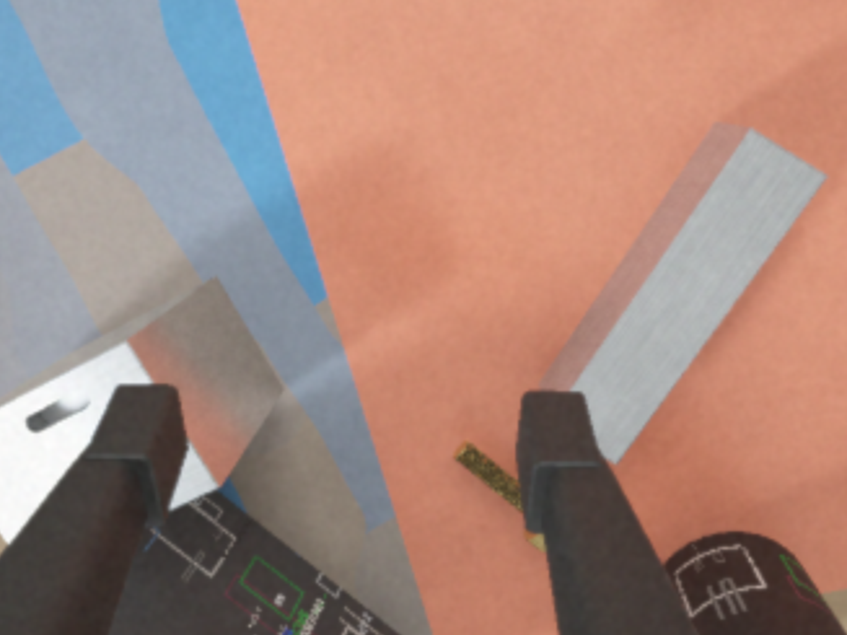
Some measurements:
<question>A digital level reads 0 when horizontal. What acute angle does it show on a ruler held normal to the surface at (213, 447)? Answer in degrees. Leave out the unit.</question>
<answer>0</answer>
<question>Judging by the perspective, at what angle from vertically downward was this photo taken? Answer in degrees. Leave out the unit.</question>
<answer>16</answer>
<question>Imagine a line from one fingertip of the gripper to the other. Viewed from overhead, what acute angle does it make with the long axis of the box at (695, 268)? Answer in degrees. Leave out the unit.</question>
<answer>61</answer>
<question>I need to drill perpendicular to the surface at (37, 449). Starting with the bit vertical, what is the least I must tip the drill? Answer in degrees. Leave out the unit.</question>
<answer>0</answer>
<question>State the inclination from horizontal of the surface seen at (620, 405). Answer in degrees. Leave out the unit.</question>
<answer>0</answer>
